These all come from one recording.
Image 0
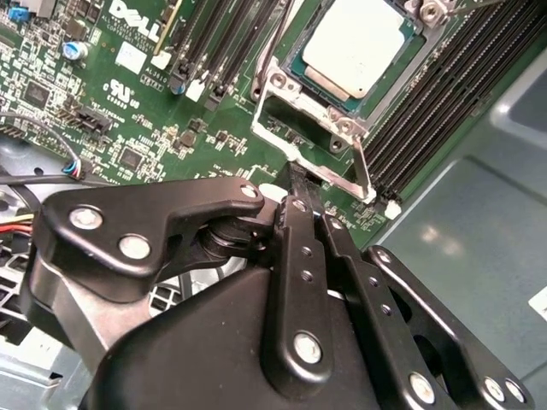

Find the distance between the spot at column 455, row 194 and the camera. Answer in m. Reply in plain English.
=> Depth: 0.192 m.
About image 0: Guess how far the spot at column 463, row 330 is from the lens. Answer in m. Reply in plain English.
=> 0.099 m or so.
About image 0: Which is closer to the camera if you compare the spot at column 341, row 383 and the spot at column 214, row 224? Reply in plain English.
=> It looks like the spot at column 341, row 383 is nearer.
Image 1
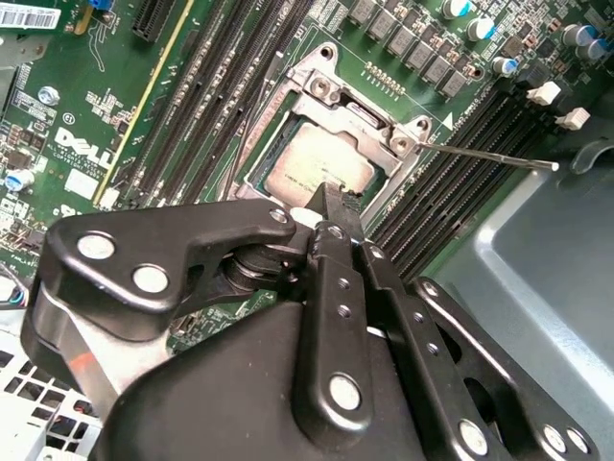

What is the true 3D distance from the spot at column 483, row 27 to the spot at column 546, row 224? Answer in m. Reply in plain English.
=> Around 0.093 m, point to point.
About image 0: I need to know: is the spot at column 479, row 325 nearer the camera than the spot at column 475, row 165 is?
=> Yes
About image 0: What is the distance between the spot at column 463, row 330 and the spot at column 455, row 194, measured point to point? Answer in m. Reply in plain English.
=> ~0.113 m
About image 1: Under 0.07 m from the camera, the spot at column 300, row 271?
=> No
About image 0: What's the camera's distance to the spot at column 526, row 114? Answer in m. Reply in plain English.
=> 0.181 m from the camera.
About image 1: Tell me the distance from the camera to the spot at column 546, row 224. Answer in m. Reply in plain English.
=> The spot at column 546, row 224 sits about 0.178 m away.
